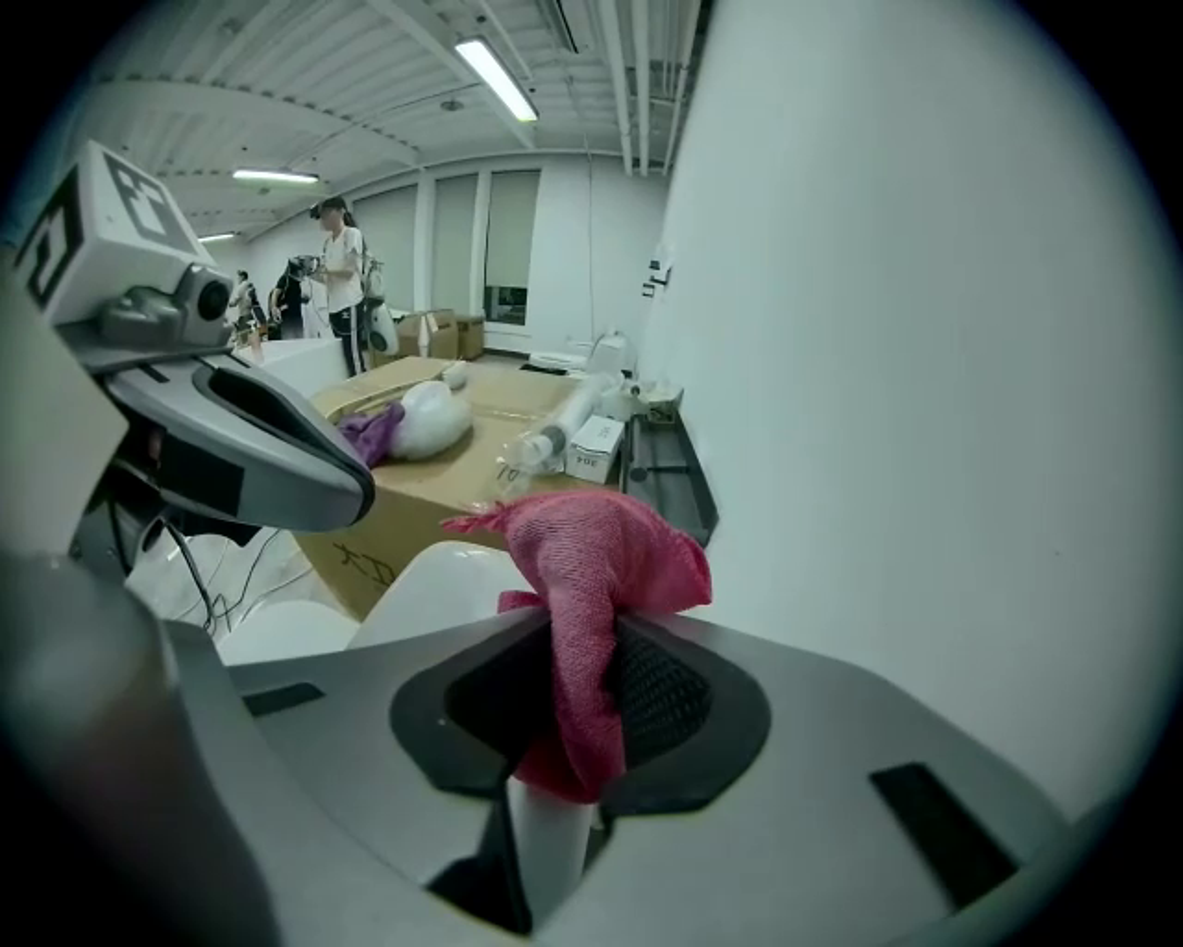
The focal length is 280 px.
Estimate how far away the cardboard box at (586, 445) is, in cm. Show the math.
True size ≈ 5.9 cm
Opposite edges: (571, 440), (613, 454)
Apparent size = sqrt((613 - 571)^2 + (454 - 440)^2) = 44 px
Distance from the camera = focal length * true size / apparent size = 280 * 5.9 / 44 = 37.5 cm
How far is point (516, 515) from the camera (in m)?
0.118
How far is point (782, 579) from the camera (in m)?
0.142
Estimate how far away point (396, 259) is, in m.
3.120
